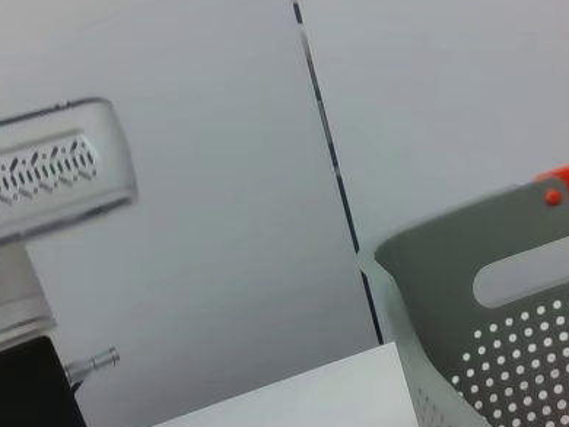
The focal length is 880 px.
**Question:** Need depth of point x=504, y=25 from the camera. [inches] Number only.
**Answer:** 32.5

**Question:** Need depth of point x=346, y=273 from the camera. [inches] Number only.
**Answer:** 34.4

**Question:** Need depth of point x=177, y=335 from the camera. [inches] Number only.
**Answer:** 33.8

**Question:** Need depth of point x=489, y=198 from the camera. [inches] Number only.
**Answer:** 19.8

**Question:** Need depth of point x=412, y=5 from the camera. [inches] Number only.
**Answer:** 32.0

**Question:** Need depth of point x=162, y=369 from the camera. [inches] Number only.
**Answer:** 34.0

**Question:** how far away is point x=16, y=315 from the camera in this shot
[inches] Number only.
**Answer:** 16.1

